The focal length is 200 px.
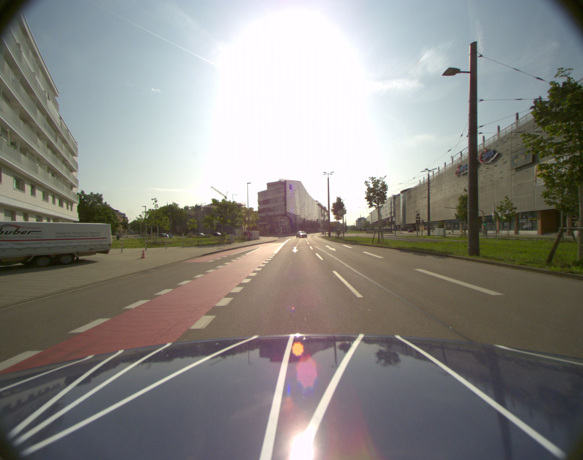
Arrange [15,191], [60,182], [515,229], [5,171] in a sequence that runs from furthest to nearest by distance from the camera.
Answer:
1. [515,229]
2. [60,182]
3. [15,191]
4. [5,171]

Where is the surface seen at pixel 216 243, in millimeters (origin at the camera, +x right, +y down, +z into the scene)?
(-9612, 1366, 25884)

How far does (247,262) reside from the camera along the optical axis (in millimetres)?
11428

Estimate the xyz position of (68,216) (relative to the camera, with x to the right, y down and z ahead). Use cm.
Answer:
(-3480, -250, 3181)

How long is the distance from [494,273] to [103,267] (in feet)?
53.9

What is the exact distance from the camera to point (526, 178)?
4037 centimetres

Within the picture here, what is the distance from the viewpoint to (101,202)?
2012 inches

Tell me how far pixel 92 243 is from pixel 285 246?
14.2 meters

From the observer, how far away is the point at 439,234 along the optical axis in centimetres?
3198

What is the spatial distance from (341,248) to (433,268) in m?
8.65

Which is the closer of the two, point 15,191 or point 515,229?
point 15,191

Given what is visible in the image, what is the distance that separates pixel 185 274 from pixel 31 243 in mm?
6937

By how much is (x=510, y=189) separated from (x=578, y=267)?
56045 mm

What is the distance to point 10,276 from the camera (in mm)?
8028

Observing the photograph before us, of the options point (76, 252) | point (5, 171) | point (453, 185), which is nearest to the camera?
point (76, 252)

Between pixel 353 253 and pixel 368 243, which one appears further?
pixel 368 243

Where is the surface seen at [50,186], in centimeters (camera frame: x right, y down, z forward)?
(-2728, -512, 2308)

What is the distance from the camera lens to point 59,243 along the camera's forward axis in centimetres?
966

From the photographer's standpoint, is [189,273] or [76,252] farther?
[76,252]

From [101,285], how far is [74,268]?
4678mm

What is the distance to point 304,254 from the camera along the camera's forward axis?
14183mm

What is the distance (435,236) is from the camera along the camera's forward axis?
32217mm

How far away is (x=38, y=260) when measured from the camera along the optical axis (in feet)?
29.9
